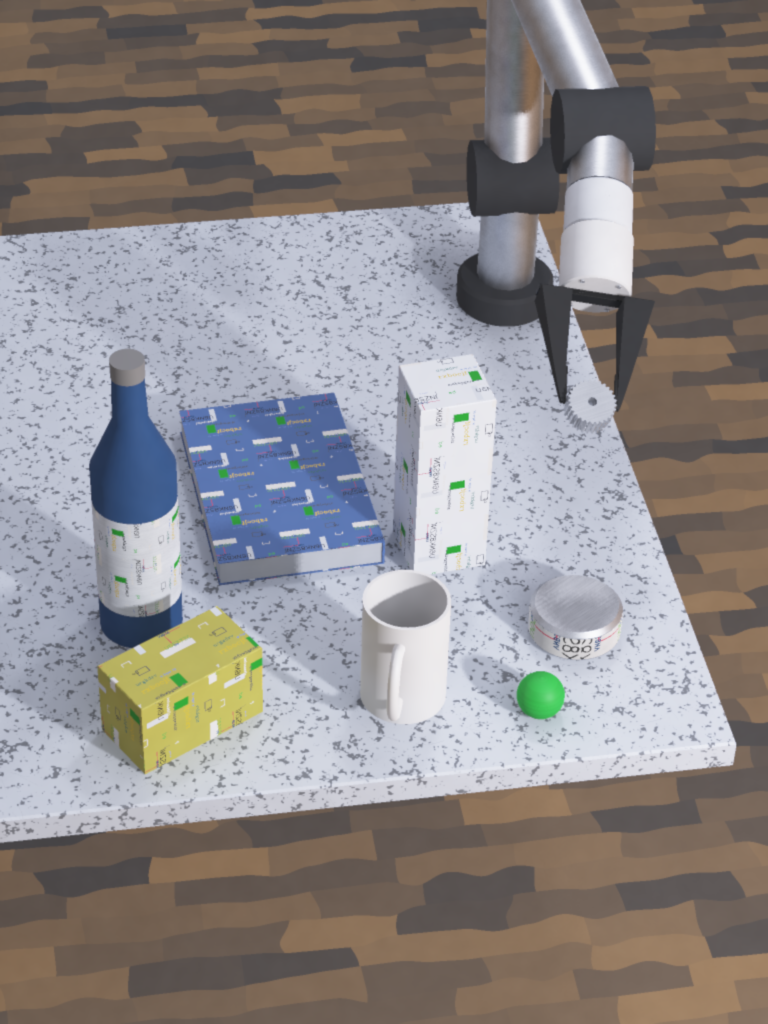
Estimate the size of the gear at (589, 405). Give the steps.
Physical size ≈ 4.7 cm
Opposite edges: (576, 429), (602, 384)
Size in pixels = √((602 - 576)² + (429 - 384)²) = 52 px
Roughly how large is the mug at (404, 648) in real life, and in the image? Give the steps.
Physical size ≈ 13.6 cm
Opposite edges: (403, 723), (407, 570)
Size in pixels = √((407 - 403)² + (723 - 570)²) = 153 px
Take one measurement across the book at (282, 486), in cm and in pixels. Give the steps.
Physical size ≈ 16.2 cm
Opposite edges: (197, 498), (362, 476)
Size in pixels = √((362 - 197)² + (498 - 476)²) = 166 px
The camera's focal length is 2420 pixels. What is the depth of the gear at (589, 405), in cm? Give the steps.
Distance = focal length × physical size / size in pixels = 2420 × 4.7 / 52 = 218.7 cm
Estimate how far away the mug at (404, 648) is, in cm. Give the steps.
Distance = focal length × physical size / size in pixels = 2420 × 13.6 / 153 = 215.1 cm
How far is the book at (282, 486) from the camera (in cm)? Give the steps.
Distance = focal length × physical size / size in pixels = 2420 × 16.2 / 166 = 236.2 cm
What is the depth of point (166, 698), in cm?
204.7
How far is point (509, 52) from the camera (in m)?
2.433
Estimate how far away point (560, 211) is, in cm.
414.6
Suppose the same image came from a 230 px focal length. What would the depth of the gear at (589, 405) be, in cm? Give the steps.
Distance = focal length × physical size / size in pixels = 230 × 4.7 / 52 = 20.8 cm
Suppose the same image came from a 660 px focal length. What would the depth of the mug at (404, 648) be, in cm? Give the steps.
Distance = focal length × physical size / size in pixels = 660 × 13.6 / 153 = 58.7 cm
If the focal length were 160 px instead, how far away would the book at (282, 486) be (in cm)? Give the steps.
Distance = focal length × physical size / size in pixels = 160 × 16.2 / 166 = 15.6 cm
